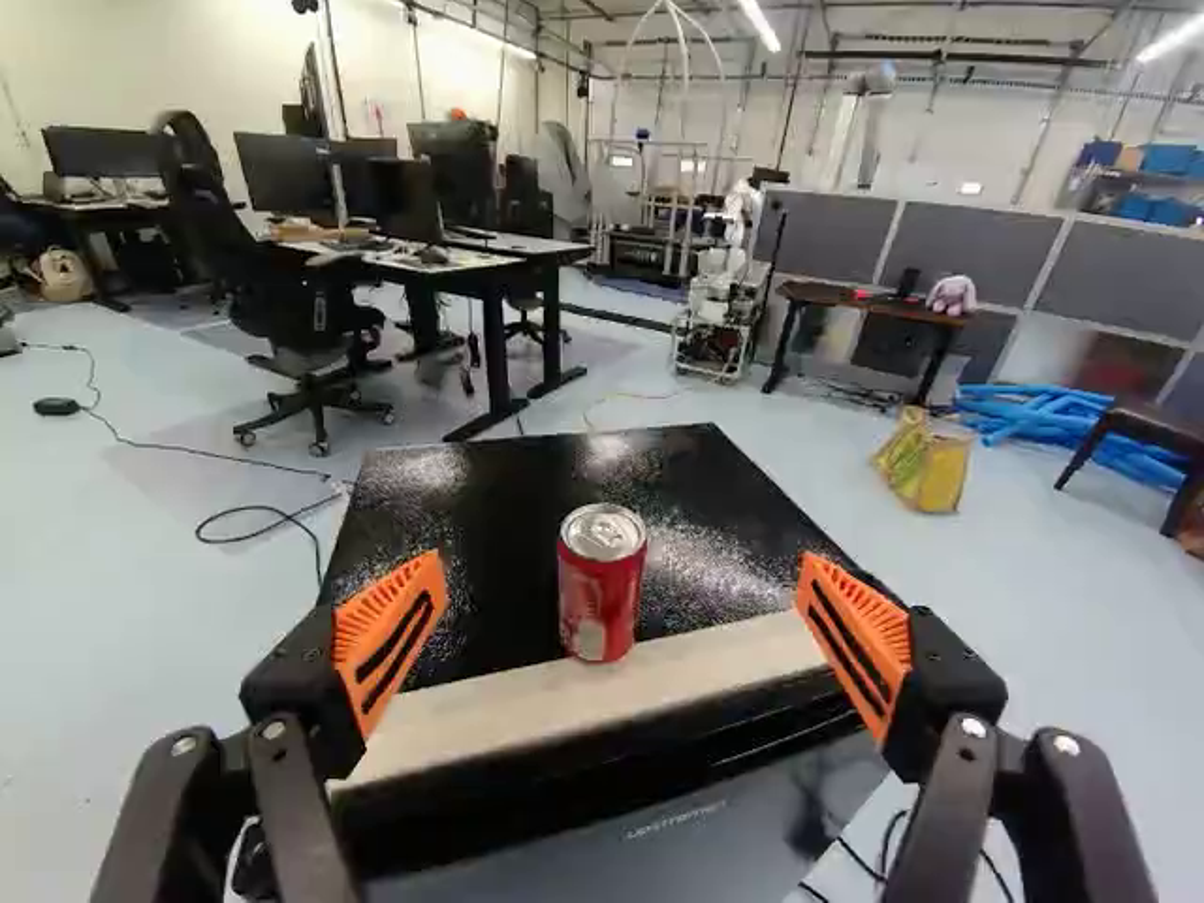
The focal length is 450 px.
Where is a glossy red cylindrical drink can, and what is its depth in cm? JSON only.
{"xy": [602, 589], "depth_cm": 28.0}
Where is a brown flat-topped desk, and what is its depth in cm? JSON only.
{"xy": [868, 301], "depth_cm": 260.7}
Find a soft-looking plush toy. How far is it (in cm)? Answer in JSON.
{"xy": [950, 294], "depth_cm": 244.4}
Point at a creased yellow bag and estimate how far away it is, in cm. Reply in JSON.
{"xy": [926, 463], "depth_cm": 189.6}
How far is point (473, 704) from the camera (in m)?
0.288
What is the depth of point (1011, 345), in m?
2.785
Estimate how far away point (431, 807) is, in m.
0.253
